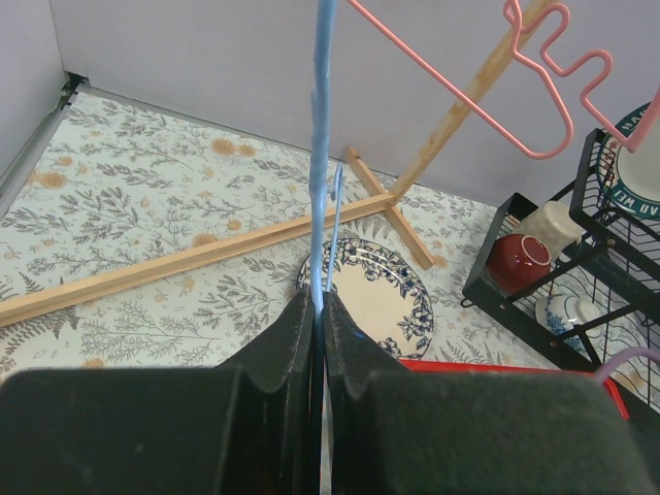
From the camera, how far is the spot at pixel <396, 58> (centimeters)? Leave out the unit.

63.5

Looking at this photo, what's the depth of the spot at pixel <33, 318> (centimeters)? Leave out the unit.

44.8

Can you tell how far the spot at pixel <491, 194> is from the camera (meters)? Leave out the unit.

0.852

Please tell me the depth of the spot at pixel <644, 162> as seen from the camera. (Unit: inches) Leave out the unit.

24.0

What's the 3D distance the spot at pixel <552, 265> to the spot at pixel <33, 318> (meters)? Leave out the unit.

0.839

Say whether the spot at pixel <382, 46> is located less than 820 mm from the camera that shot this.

yes

